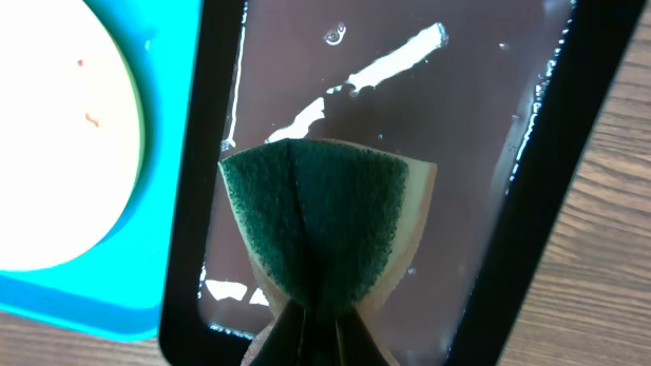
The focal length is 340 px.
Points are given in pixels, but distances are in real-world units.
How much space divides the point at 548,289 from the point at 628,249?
0.051 m

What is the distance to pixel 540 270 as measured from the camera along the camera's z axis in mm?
214

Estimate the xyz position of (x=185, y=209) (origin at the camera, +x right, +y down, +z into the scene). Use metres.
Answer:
(-0.077, 0.015, 0.187)

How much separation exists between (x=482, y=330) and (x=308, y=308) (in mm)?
170

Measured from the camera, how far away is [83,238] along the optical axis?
0.728 feet

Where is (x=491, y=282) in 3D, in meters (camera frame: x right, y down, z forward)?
(0.099, 0.059, 0.204)

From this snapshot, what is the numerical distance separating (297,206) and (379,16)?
14.4 centimetres

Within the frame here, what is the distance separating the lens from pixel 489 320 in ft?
0.654

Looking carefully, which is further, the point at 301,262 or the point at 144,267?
the point at 144,267

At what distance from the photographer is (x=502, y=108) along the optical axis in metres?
0.192

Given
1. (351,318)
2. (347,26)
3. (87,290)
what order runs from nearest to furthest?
(351,318)
(347,26)
(87,290)

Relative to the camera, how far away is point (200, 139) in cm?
18.4

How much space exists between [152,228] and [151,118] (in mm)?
72

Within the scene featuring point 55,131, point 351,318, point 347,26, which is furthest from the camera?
point 55,131

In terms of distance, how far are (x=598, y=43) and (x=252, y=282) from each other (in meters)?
0.228

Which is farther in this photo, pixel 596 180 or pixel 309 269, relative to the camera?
pixel 596 180

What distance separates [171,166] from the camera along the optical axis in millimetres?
212

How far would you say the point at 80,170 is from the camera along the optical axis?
8.38 inches

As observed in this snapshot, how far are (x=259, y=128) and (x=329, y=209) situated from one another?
0.130 m

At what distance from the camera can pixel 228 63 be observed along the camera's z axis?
189mm

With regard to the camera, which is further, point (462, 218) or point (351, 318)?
point (462, 218)

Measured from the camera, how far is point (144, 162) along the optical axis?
21.3 centimetres

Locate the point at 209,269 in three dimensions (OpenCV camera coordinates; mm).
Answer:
(-77, 57, 224)
